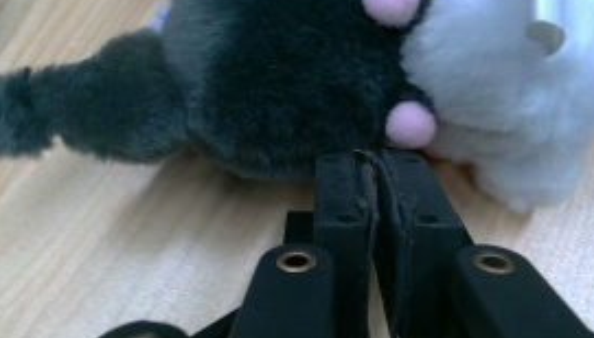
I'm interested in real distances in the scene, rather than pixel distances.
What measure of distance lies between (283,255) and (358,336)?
19mm

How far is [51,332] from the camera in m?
0.115

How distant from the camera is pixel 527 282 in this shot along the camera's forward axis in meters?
0.062

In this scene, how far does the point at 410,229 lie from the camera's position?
0.072m

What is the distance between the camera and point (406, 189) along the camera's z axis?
0.081 meters

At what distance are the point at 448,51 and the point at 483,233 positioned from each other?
50 mm

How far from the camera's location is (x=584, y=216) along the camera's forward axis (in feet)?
0.379

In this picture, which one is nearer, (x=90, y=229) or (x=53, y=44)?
(x=90, y=229)

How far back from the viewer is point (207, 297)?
11.5 centimetres

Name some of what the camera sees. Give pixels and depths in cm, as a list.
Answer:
- plush toy (294, 38): 9.3 cm

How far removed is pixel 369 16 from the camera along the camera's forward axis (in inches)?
3.62

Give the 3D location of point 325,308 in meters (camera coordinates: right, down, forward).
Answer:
(0.004, 0.017, 0.058)

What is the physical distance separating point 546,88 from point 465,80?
0.016 metres

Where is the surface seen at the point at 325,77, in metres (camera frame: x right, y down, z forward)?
(0.006, -0.018, 0.094)

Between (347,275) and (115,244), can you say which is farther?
(115,244)

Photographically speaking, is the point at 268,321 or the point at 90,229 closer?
the point at 268,321

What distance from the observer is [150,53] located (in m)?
0.098

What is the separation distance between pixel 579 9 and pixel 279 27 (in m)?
0.057
